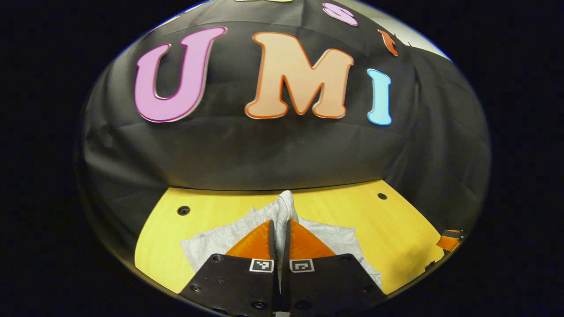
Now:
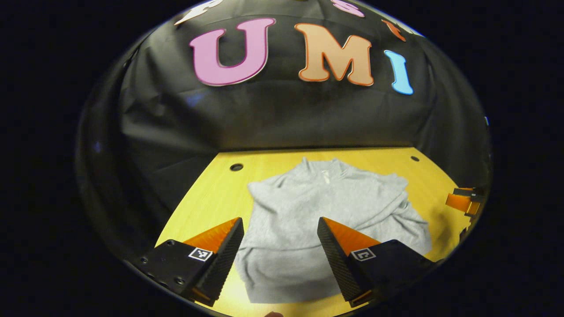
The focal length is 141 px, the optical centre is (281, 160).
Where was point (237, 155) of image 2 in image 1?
[187, 193]
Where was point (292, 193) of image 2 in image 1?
hidden
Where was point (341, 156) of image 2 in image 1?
[297, 201]
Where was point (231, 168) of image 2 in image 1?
[178, 210]
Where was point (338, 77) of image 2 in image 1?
[300, 110]
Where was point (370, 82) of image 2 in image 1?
[341, 114]
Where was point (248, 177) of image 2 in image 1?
[194, 223]
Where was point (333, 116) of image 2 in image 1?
[290, 156]
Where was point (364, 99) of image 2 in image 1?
[332, 135]
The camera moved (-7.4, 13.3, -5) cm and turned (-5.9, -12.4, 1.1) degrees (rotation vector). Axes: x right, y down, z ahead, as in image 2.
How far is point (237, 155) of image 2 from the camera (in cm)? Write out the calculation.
Match in image 1: (187, 193)
Lens distortion: too large to triangulate
Estimated depth: about 56.5 cm
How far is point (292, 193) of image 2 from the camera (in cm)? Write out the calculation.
Match in image 1: hidden, so can't triangulate
Estimated depth: about 31.8 cm
